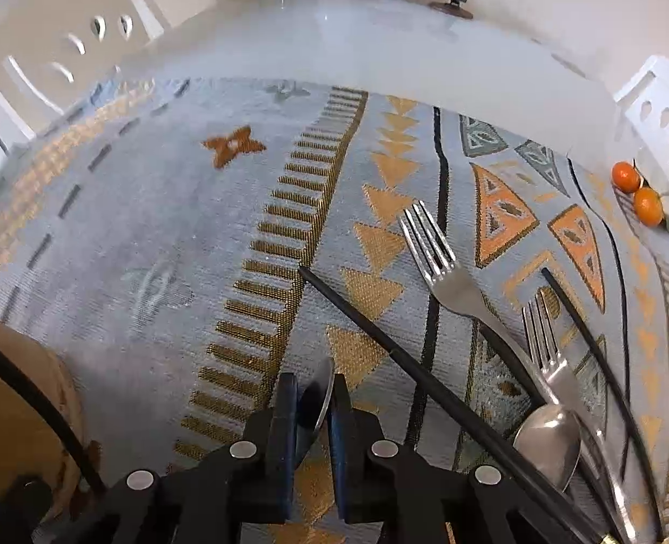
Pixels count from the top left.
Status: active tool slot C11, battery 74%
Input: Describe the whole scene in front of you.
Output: A table is covered with a patterned blue-grey cloth, and forks, a spoon and dark chopstick-like sticks lie on its right side. My black gripper at the bottom is holding a thin, shiny metal object, with a tan rounded object at the left edge. Small orange and red round items sit at the far right, and white plastic chairs are partly visible at the upper corners.
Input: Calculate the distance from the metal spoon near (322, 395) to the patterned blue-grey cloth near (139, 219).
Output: 13.7 cm
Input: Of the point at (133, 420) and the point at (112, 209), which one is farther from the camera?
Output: the point at (112, 209)
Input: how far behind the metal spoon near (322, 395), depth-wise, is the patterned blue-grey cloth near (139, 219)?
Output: 5.4 cm
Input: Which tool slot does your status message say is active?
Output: The active tool slot is C11.
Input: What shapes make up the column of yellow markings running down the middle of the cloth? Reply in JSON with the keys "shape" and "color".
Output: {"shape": "triangle", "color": "yellow"}
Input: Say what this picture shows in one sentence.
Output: A black gripper holds a shiny metal object above a patterned tablecloth where forks, a spoon and dark sticks are lying.
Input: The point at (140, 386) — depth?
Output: 11.7 cm
